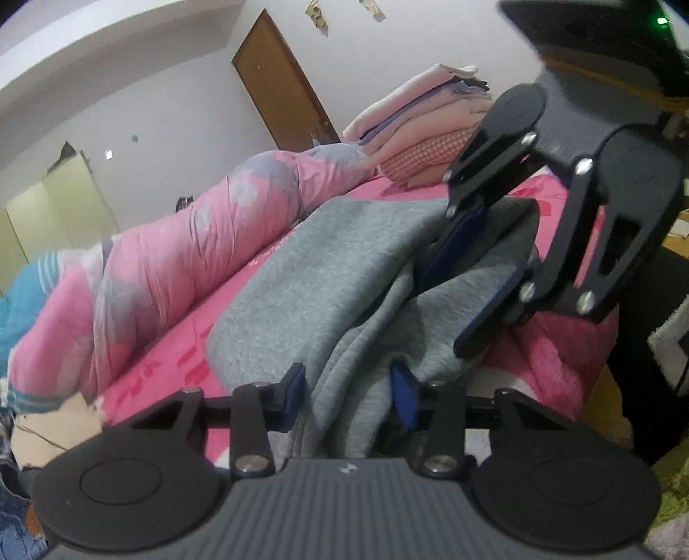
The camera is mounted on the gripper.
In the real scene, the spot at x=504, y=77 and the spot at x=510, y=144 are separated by 145.1 cm, point to point.
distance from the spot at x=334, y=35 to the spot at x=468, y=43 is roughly 90.4 cm
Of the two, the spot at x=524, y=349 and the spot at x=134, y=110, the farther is the spot at x=134, y=110.
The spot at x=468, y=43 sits 106.9 cm from the camera.
